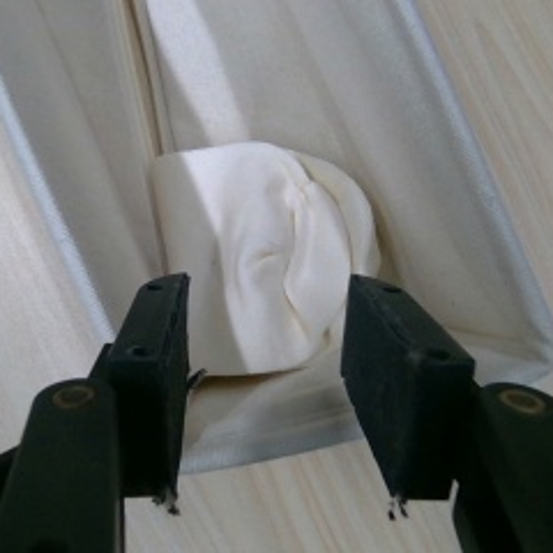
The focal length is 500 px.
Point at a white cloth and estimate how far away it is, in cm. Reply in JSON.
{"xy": [263, 213], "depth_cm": 17.4}
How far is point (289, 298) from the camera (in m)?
0.17
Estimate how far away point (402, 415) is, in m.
0.07
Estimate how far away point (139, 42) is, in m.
0.21
